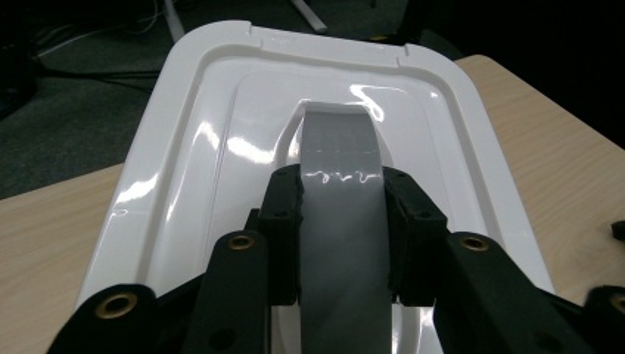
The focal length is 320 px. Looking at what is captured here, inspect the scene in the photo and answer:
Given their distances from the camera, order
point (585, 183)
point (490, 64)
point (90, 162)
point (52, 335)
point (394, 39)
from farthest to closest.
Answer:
point (394, 39)
point (90, 162)
point (490, 64)
point (585, 183)
point (52, 335)

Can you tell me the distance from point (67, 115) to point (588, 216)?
5.358ft

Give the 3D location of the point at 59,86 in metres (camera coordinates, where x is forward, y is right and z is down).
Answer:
(1.383, -1.102, -0.397)

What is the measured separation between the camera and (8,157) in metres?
1.138

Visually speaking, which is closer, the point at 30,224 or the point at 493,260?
the point at 493,260

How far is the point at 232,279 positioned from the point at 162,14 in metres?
2.134

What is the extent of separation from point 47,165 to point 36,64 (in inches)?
25.11

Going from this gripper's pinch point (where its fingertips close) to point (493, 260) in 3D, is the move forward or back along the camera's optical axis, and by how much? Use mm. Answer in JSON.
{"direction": "back", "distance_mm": 46}

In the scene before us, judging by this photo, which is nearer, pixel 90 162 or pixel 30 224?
pixel 30 224

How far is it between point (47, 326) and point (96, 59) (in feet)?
5.354

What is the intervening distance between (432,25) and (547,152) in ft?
4.453

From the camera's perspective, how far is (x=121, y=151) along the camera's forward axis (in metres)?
1.197

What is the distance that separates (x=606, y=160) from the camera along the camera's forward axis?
0.466m

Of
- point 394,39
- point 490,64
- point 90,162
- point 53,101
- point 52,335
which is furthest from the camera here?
point 394,39

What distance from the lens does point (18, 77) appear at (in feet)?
4.177

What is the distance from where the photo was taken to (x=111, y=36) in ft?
5.394

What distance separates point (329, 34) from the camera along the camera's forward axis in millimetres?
1779

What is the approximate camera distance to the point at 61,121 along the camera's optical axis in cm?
126.2

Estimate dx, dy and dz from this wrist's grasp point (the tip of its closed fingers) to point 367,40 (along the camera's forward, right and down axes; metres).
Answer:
(1.666, 0.299, -0.770)

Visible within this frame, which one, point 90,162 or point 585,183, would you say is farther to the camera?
point 90,162

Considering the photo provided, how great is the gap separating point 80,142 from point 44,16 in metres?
0.979

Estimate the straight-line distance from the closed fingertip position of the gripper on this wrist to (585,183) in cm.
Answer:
48.5

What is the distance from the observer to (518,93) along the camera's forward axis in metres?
0.549

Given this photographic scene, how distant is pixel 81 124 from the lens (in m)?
1.260

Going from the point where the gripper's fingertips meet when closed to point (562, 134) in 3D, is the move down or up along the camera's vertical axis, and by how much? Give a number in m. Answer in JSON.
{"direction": "up", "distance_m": 0.073}

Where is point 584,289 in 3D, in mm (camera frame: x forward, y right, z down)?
(339, 291, 120)

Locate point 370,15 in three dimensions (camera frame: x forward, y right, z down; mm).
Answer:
(1948, 356, -990)
